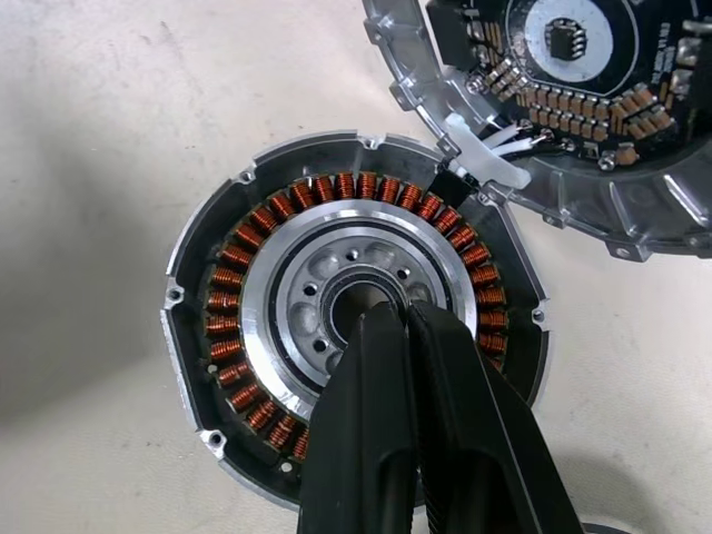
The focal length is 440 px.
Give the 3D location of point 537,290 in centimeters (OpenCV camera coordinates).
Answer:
(4.8, 0.6, 11.4)

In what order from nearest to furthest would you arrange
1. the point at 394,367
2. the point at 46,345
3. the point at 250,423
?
1. the point at 394,367
2. the point at 250,423
3. the point at 46,345

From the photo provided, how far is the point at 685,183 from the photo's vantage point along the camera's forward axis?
0.074m

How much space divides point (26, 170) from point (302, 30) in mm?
104

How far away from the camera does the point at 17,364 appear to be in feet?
0.398

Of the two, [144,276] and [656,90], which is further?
[144,276]

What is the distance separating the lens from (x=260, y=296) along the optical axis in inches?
4.33

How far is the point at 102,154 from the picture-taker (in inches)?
5.51

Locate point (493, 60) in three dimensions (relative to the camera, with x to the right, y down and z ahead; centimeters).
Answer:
(2.9, -4.3, 9.1)

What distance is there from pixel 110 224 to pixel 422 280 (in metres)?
0.096

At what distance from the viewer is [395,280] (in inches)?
4.53

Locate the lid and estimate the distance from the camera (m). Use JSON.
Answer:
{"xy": [579, 99], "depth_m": 0.082}

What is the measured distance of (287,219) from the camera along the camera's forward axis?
0.389 feet

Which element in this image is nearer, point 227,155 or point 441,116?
point 441,116

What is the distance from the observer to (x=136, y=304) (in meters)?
0.129

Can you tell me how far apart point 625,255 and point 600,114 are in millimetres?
32

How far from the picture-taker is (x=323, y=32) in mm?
161

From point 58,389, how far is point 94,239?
0.044 meters
